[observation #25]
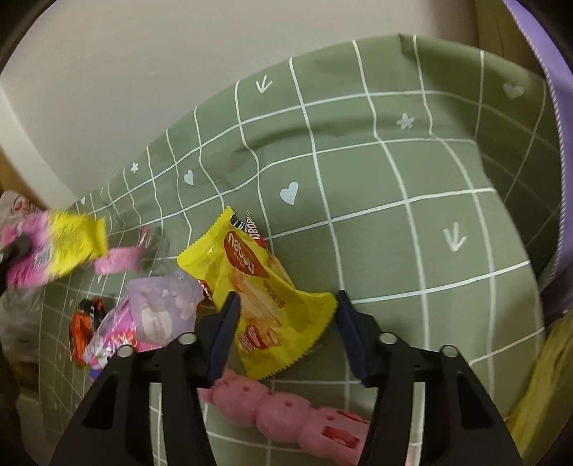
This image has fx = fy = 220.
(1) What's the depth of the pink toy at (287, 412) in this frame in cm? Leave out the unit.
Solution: 9.1
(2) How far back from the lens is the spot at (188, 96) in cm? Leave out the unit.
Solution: 16.0
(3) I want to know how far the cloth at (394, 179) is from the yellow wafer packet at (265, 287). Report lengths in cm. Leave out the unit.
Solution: 10.3
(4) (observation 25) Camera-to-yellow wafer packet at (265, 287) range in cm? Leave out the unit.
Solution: 13.5
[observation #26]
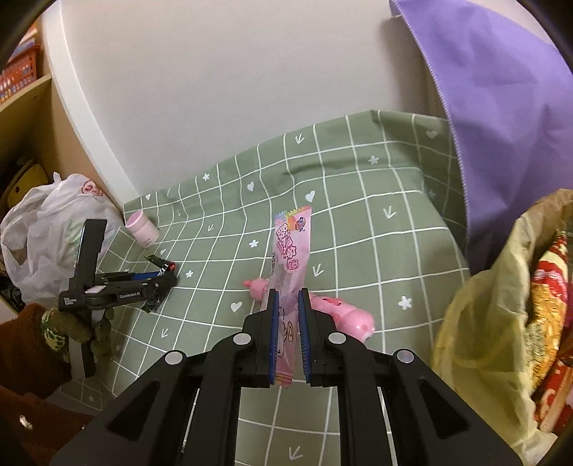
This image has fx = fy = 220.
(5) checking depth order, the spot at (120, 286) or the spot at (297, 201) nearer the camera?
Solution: spot at (120, 286)
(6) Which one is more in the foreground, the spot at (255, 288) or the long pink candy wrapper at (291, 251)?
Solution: long pink candy wrapper at (291, 251)
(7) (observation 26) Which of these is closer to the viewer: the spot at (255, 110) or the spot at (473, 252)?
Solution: spot at (473, 252)
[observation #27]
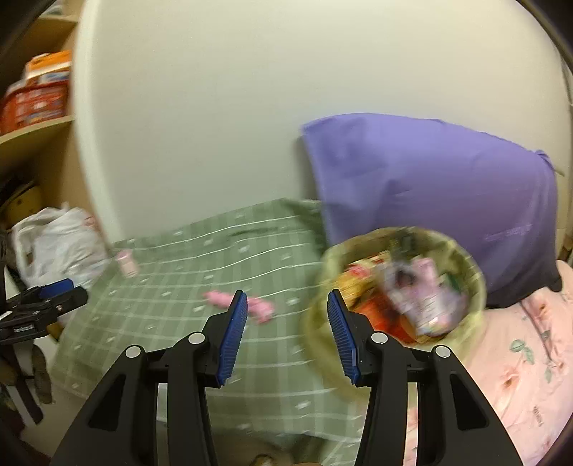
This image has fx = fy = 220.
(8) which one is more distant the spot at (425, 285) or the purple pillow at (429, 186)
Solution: purple pillow at (429, 186)
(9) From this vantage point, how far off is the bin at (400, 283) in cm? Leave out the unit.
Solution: 22.9
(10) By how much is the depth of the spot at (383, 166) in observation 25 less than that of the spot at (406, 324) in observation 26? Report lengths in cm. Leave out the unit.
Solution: 5.1
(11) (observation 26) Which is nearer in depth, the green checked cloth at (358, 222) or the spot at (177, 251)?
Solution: green checked cloth at (358, 222)
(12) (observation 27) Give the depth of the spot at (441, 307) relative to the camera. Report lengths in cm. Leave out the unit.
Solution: 20.6
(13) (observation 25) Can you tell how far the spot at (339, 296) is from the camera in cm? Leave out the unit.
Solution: 11.5
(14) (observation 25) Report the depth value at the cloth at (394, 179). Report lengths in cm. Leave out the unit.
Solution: 11.8
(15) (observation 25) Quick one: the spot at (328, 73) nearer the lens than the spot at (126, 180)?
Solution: Yes
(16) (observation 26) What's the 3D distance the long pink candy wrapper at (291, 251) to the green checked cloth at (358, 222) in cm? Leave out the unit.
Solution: 12.8
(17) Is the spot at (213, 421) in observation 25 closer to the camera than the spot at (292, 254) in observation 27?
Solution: Yes
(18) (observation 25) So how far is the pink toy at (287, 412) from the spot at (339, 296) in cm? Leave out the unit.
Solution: 7.1
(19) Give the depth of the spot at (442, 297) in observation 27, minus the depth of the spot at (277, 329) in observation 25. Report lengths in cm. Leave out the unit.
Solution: 8.8
